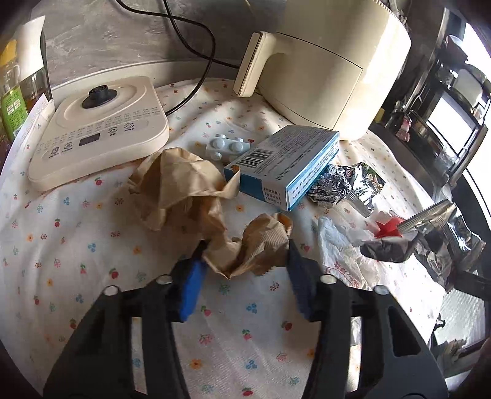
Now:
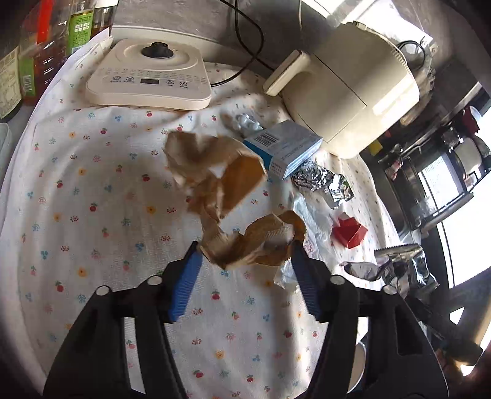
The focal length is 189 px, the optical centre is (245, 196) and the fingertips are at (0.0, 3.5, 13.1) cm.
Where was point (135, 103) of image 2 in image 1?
[80, 174]
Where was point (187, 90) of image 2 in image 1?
[135, 132]
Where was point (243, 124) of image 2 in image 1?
[222, 149]
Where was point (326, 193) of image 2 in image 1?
[353, 199]
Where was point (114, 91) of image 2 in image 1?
[54, 169]
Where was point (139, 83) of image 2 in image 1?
[77, 147]
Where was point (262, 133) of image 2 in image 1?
[250, 152]
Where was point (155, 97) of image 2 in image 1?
[100, 157]
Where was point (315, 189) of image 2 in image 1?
[339, 200]
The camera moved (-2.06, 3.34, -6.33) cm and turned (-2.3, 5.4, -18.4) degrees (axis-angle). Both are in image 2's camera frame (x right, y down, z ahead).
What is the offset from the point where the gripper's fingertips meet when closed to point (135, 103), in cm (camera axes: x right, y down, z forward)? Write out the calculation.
Match in image 1: (80, 174)
Lens distortion: too large to triangulate
Estimated depth ≈ 16.8 cm
Right of the camera ≈ -12.4 cm
Down from the camera ≈ -10.5 cm
Offset = (right, down, depth) - fingertips = (-12.4, -10.5, 16.8) - (0.0, 3.5, 13.1) = (-12.4, -14.0, 3.7) cm
Between the fingers? no
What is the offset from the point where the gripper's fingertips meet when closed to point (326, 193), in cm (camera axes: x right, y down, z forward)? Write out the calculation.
Match in image 1: (353, 199)
Lens distortion: too large to triangulate
Estimated depth ≈ 24.3 cm
Right of the camera ≈ 11.2 cm
Down from the camera ≈ -0.5 cm
Offset = (right, down, depth) - fingertips = (11.2, -0.5, 24.3) - (0.0, 3.5, 13.1) = (11.2, -4.0, 11.2) cm
Between the fingers? no
